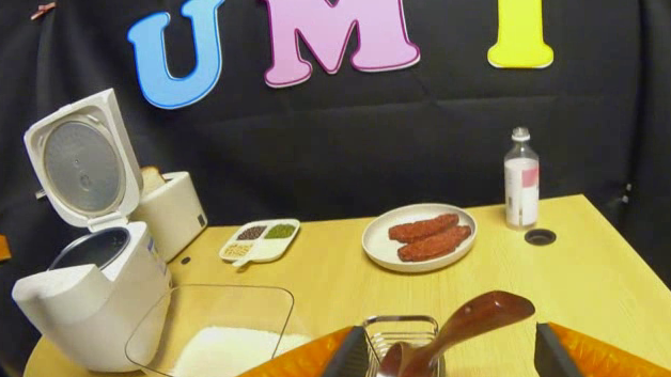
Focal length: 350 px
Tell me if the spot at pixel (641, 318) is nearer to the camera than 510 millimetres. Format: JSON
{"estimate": true}
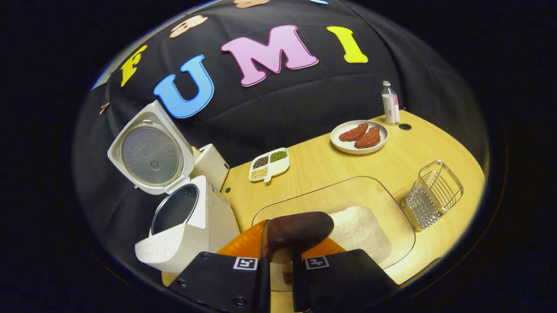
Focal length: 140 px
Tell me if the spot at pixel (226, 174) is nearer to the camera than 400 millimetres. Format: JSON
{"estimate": false}
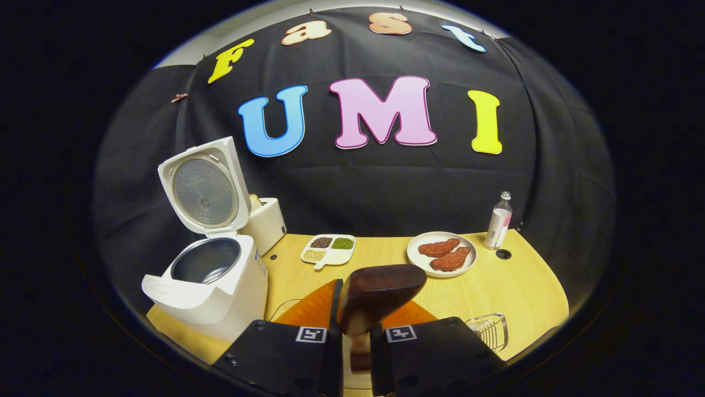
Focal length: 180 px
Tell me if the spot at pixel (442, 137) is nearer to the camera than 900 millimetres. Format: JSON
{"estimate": true}
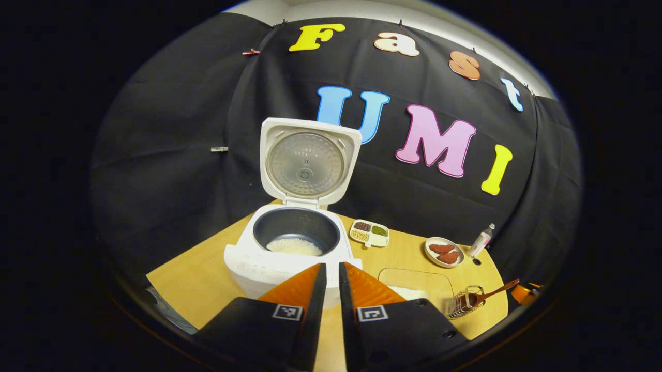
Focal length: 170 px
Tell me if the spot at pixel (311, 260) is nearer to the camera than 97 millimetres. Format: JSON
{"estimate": false}
